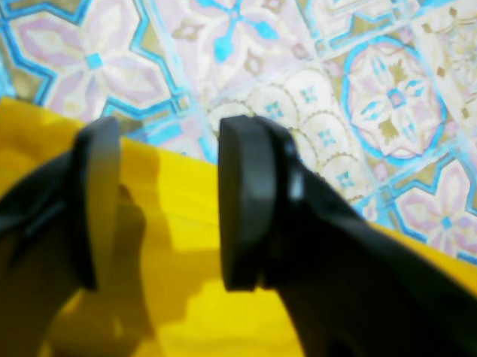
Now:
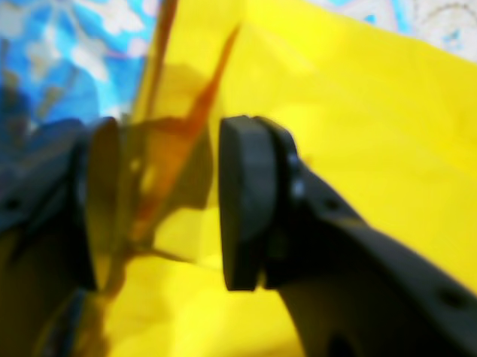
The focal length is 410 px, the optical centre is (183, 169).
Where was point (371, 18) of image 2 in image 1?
[183, 154]
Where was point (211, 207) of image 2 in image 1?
hidden
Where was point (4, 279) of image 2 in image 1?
on the gripper
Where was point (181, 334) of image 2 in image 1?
out of view
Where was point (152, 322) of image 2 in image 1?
out of view
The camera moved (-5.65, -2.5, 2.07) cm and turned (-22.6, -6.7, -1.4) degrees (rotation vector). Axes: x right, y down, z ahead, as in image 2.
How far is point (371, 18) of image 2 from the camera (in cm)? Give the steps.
Match in image 1: (183, 154)
Lens distortion: small
With the camera's turn undone = (183, 154) rotated by (22.6, 6.7, 1.4) degrees = (237, -20)
Shift in x = 237 - 371 = -134 px
Pixels from centre = 237 - 183 = 54 px
Depth = (focal length · move right - pixels from centre · move ahead) / shift = (410 · (-5.65) - 54 · 2.07) / (-134) = (-2316.5 - 111.78) / (-134) = -2428.28 / (-134) = 18.1 cm
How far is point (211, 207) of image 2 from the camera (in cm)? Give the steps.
Match in image 1: hidden, so can't triangulate
Depth by eye ≈ 16.1 cm
